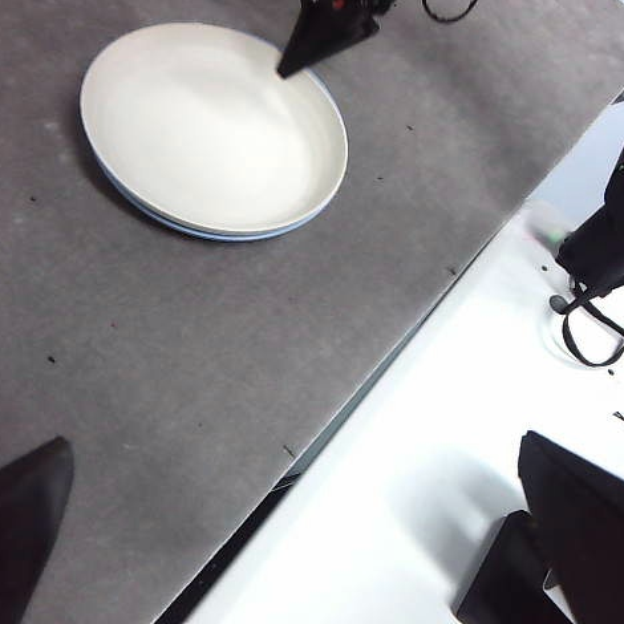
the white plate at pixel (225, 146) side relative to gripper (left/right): left
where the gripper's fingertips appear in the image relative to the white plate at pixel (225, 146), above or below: below
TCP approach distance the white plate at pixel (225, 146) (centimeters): 39.8
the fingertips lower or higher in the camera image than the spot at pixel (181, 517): higher
